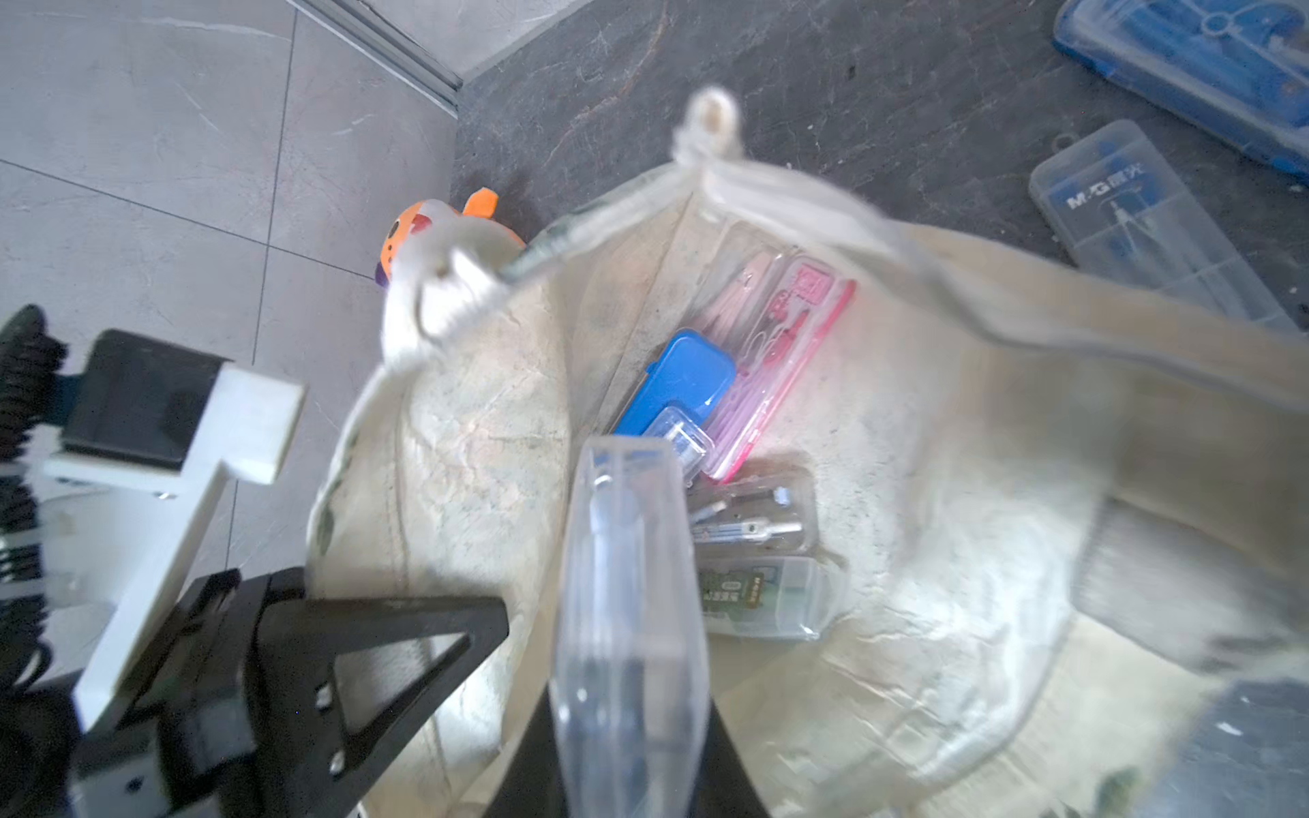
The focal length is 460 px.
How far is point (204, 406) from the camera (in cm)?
12.8
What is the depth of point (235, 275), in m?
0.510
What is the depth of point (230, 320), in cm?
50.8
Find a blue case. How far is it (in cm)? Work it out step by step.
Pixel: (693, 373)
Opposite edges: (646, 377), (707, 418)
Apparent span = sqrt((707 - 646)**2 + (418 - 377)**2) = 73 px
Actual span ~ 3.6 cm
Depth = focal length * actual span / apparent span = 460 * 3.6 / 73 = 22.7 cm
